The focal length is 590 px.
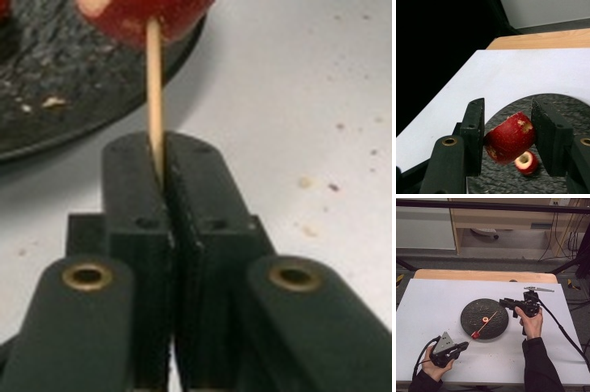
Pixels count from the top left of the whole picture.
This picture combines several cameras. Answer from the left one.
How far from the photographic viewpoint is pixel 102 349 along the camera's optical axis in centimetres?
6.0

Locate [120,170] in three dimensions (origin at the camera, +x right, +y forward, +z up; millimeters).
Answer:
(-12, 94, 4)

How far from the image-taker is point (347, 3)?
27.4 cm

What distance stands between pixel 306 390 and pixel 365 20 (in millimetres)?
238

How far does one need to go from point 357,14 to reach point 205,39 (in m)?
0.07

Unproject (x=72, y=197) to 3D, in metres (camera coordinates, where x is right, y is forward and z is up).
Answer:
(-0.040, 0.185, 0.000)

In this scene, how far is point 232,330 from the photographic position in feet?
0.26

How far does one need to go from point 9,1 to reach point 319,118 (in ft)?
0.41

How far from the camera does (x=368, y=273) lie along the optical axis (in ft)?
0.61

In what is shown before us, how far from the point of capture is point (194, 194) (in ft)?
0.29

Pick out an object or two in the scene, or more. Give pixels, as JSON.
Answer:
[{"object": "thin wooden skewer", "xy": [150, 91]}]

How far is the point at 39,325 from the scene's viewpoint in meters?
0.06

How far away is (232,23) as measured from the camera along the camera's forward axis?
255mm

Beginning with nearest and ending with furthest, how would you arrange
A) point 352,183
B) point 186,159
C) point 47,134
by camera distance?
1. point 186,159
2. point 47,134
3. point 352,183

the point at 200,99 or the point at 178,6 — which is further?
the point at 200,99

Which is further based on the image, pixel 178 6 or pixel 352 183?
pixel 352 183

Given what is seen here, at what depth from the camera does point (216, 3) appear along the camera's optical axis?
10.30 inches

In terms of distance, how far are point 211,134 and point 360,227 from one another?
57 millimetres
